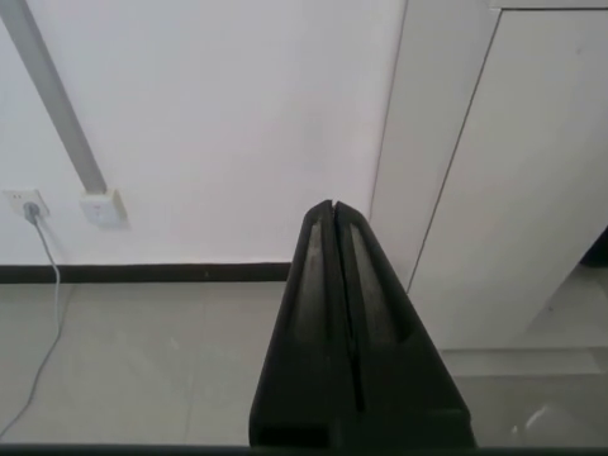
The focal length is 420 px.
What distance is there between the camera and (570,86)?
376 millimetres

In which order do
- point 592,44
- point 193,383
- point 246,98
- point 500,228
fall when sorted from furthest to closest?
point 193,383 → point 246,98 → point 500,228 → point 592,44

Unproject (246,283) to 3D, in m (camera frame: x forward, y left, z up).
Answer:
(0.934, 0.132, -0.125)

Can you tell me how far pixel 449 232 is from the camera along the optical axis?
50.7 centimetres

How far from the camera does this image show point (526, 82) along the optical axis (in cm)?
37.0

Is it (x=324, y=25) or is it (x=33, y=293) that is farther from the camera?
(x=33, y=293)

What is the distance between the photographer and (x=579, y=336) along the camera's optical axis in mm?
746

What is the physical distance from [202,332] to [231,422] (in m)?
0.193

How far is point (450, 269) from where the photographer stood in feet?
1.843

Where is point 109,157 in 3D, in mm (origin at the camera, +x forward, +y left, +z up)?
(696, 332, 120)

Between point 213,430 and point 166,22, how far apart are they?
2.202 ft

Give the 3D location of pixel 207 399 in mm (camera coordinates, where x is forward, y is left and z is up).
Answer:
(769, 184, -325)

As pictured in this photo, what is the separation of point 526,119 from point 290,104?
13.95 inches

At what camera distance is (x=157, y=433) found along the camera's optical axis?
0.728 m

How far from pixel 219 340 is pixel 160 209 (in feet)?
0.957

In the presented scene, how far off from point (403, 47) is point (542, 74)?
23.9 cm

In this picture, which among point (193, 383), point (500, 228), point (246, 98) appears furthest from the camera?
point (193, 383)

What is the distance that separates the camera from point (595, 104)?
39.3 cm

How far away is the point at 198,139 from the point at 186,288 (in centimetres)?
37.7

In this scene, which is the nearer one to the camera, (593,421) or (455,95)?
(455,95)

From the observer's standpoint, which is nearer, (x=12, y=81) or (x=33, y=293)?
(x=12, y=81)

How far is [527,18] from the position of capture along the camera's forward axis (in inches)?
12.97

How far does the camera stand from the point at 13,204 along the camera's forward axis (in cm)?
75.3
